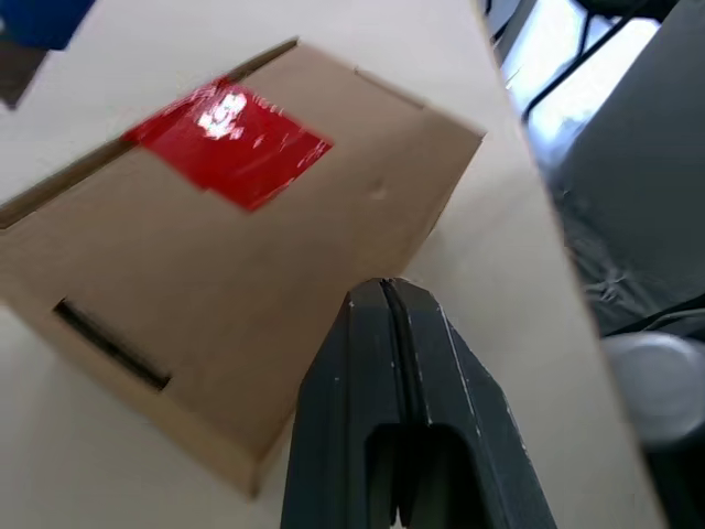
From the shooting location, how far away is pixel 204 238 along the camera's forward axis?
10.6cm

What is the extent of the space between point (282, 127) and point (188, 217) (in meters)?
0.044

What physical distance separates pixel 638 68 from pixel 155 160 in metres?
1.170

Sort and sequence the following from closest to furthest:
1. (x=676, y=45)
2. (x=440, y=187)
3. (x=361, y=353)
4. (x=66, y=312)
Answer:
(x=361, y=353), (x=66, y=312), (x=440, y=187), (x=676, y=45)

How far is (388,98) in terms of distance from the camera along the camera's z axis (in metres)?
0.151

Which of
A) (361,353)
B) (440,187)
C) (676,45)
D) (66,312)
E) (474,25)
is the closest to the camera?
(361,353)

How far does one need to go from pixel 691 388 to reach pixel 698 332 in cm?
5.8

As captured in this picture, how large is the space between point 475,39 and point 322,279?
27.7 cm

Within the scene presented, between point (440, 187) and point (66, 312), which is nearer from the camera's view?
point (66, 312)

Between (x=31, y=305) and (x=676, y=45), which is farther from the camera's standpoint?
(x=676, y=45)

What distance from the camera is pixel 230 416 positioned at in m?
0.082

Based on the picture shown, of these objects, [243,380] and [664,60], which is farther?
[664,60]

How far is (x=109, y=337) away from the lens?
0.088 metres

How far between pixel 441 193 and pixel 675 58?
41.78 inches

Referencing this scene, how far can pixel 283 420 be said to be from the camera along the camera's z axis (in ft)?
0.272

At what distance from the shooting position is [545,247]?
19.9cm

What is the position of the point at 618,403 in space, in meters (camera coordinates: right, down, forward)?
(0.099, 0.051, 0.159)

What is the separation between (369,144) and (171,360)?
86 mm

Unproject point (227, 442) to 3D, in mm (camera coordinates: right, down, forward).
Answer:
(-23, 33, 80)

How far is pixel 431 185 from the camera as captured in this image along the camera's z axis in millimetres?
129

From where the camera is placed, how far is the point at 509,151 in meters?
0.237

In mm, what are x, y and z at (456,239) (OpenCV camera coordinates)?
(46, -12, 192)

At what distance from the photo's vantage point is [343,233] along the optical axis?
113mm
